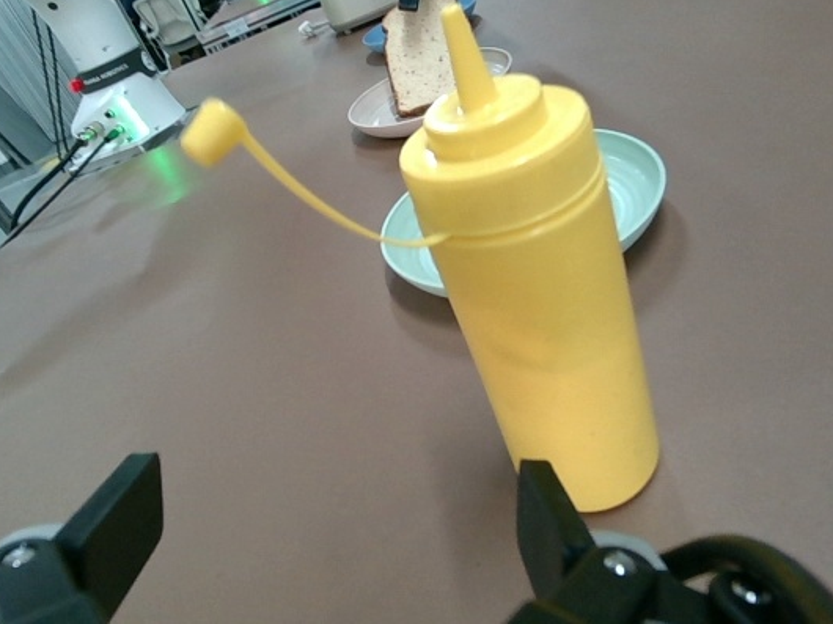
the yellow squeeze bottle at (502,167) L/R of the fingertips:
right
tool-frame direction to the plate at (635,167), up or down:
up
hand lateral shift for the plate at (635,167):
right 19 cm
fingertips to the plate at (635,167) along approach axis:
27 cm
